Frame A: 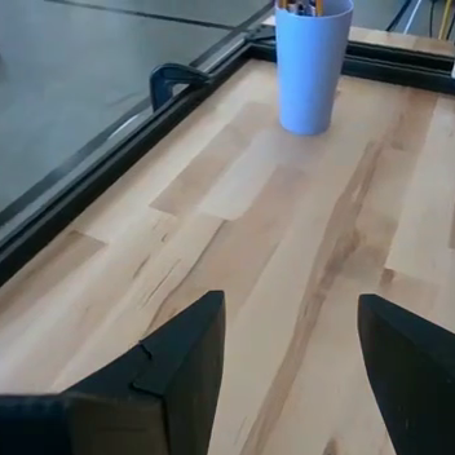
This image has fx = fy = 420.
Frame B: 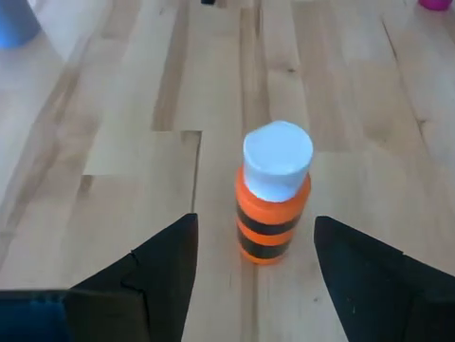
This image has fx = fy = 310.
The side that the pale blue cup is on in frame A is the right.
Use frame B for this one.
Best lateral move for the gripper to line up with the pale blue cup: left.
